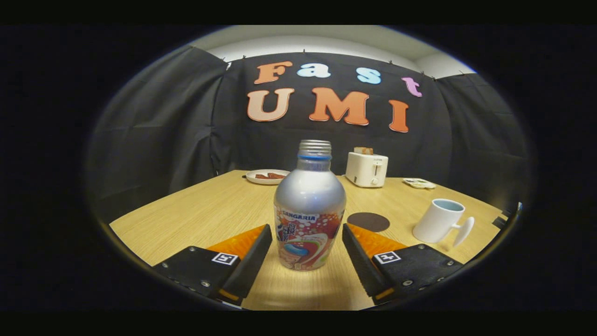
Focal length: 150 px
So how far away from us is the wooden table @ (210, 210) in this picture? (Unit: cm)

It's about 28.7 cm away.

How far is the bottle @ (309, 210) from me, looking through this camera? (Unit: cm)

The bottle @ (309, 210) sits about 11.5 cm away.

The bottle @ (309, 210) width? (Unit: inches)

2.4 in, roughly.

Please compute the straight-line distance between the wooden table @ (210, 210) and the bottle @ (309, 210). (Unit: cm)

It's about 27.7 cm.

